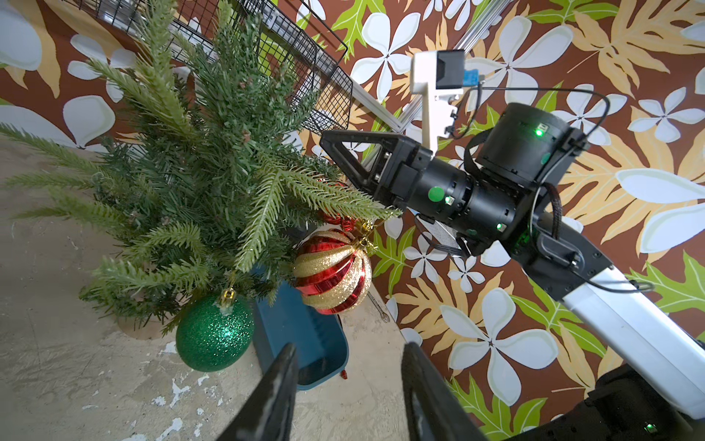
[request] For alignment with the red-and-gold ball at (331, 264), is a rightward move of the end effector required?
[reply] nope
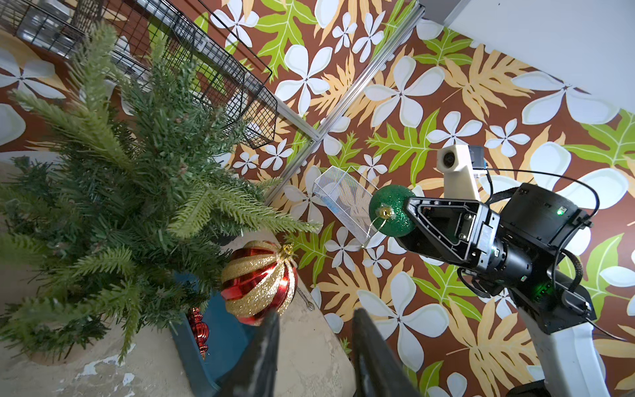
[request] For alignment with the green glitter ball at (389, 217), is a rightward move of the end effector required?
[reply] yep
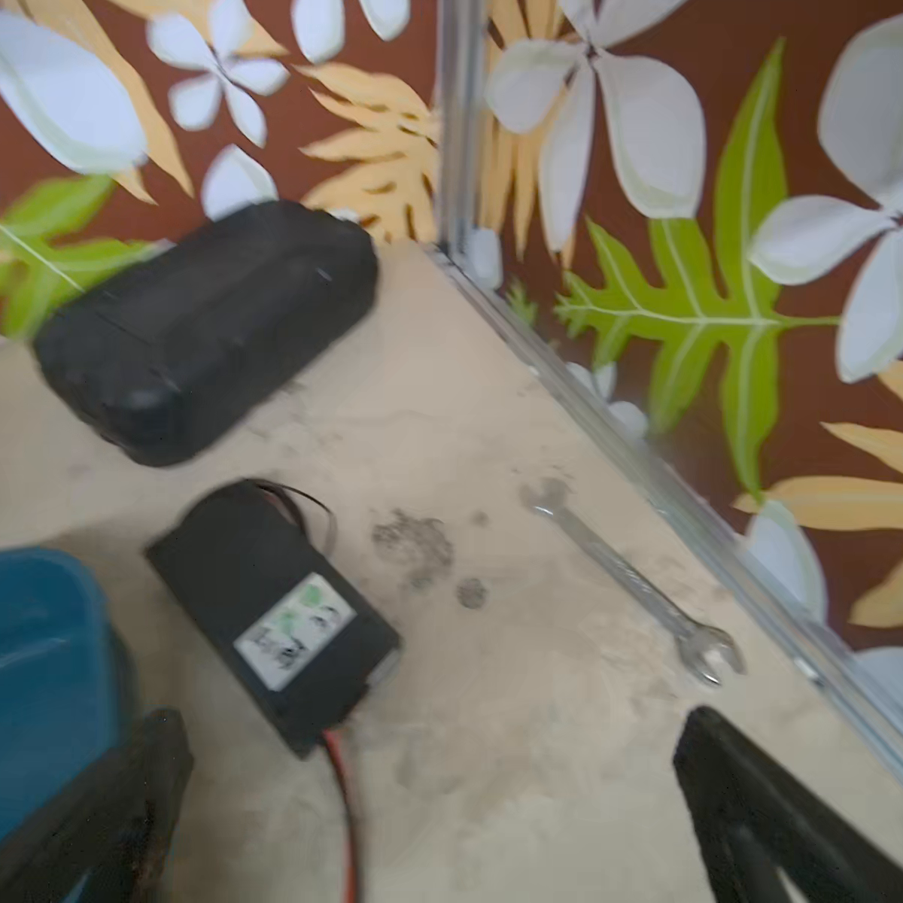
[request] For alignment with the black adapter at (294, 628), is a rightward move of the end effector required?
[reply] nope
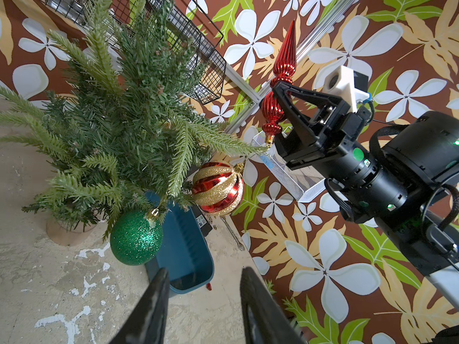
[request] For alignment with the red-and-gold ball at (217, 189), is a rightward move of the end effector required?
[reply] yep
